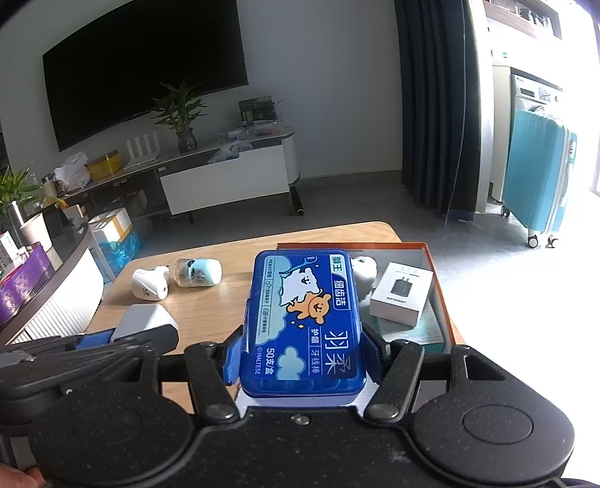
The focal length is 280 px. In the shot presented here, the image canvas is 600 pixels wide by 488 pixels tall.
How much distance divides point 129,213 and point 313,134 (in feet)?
3.666

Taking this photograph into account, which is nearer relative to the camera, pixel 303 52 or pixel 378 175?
pixel 303 52

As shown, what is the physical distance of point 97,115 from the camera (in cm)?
116.1

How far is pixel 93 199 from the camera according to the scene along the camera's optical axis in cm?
123.6

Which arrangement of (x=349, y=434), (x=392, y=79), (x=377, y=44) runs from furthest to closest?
(x=392, y=79) → (x=377, y=44) → (x=349, y=434)

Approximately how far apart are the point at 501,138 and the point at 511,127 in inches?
3.99

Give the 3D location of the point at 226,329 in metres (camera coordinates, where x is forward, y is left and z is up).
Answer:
(0.350, 0.097, -0.086)

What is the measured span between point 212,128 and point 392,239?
1.340 m

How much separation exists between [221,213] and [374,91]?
1.126m

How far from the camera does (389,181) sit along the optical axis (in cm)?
164.2

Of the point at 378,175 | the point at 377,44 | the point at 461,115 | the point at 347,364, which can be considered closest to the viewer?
the point at 347,364

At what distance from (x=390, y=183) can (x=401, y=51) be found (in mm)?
821

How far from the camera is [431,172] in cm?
118.4

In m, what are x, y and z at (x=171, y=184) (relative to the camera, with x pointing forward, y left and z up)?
(1.144, 0.588, 0.358)

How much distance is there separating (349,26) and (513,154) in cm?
108.4

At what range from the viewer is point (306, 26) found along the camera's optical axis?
108.8 centimetres

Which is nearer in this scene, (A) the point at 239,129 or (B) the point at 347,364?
(B) the point at 347,364

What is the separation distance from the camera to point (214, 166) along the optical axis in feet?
3.701

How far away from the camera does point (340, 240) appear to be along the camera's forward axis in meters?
0.496

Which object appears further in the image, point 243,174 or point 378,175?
point 378,175

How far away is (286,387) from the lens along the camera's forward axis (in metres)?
0.101

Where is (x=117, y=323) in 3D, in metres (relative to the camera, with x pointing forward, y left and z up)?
(0.379, 0.300, -0.096)

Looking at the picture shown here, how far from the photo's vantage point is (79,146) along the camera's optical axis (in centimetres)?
127.2
